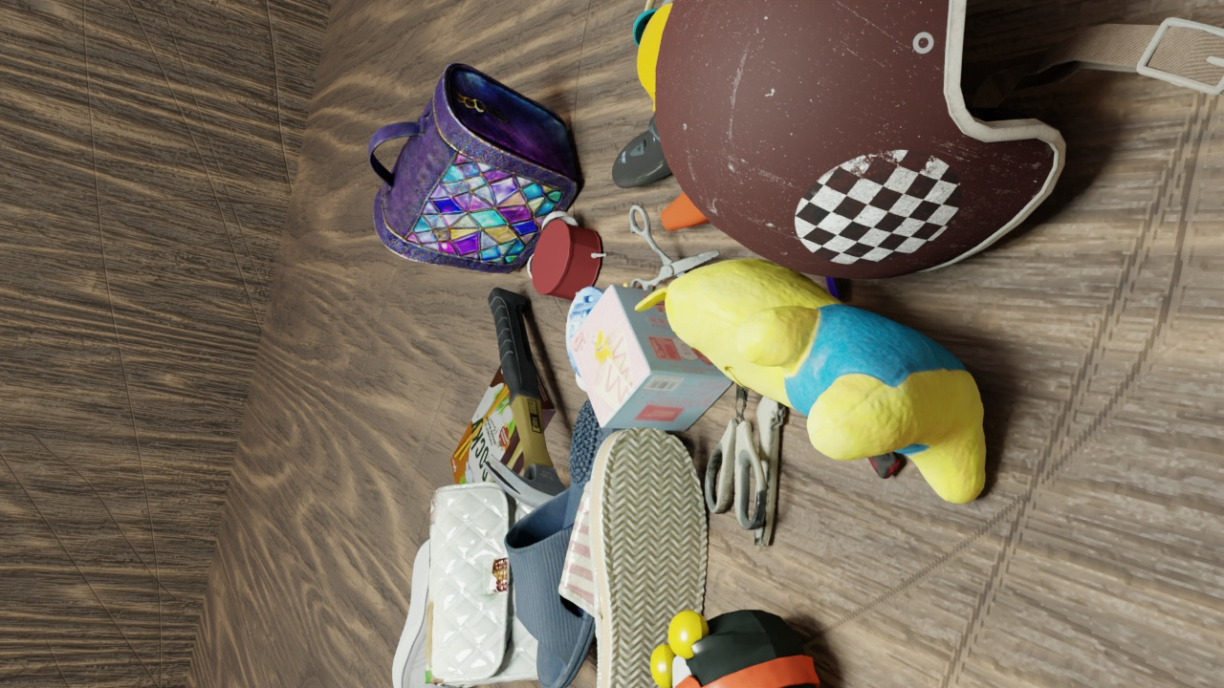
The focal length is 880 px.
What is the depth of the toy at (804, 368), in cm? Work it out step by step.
Edges: (635, 306), (985, 478)
Actual span across the line of sight ~ 24.1 cm
Apparent span = sqrt((985 - 635)**2 + (478 - 306)**2) = 390 px
Distance from the camera = focal length * actual span / apparent span = 880 * 24.1 / 390 = 54.4 cm
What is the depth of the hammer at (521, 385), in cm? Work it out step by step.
Edges: (490, 293), (532, 509)
Actual span across the line of sight ~ 23.6 cm
Apparent span = sqrt((532 - 490)**2 + (509 - 293)**2) = 220 px
Distance from the camera = focal length * actual span / apparent span = 880 * 23.6 / 220 = 94.4 cm
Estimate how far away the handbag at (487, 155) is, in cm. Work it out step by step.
Edges: (369, 161), (578, 161)
Actual span across the line of sight ~ 24.4 cm
Apparent span = 578 - 369 = 209 px
Distance from the camera = focal length * actual span / apparent span = 880 * 24.4 / 209 = 102.7 cm
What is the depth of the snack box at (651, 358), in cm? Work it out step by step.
Edges: (590, 307), (695, 423)
Actual span across the line of sight ~ 13.1 cm
Apparent span = sqrt((695 - 590)**2 + (423 - 307)**2) = 156 px
Distance from the camera = focal length * actual span / apparent span = 880 * 13.1 / 156 = 73.9 cm
